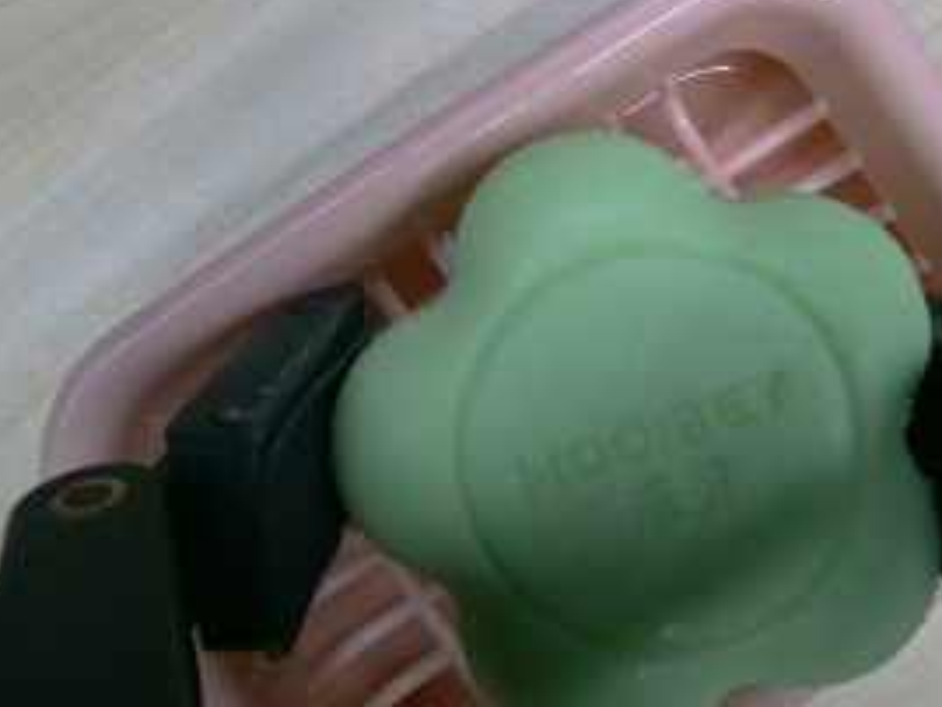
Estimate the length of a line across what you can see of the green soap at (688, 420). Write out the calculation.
Real size ≈ 5.5 cm
Edges: (337, 420), (905, 420)
Size in pixels = 905 − 337 = 568 px
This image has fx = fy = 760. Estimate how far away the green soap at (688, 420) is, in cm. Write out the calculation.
Depth = focal length × real size / size in pixels = 760 × 5.5 / 568 = 7.4 cm
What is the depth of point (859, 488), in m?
0.071
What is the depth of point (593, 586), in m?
0.070
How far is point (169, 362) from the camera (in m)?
0.095
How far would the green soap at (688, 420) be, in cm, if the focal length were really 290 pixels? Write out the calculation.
Depth = focal length × real size / size in pixels = 290 × 5.5 / 568 = 2.8 cm
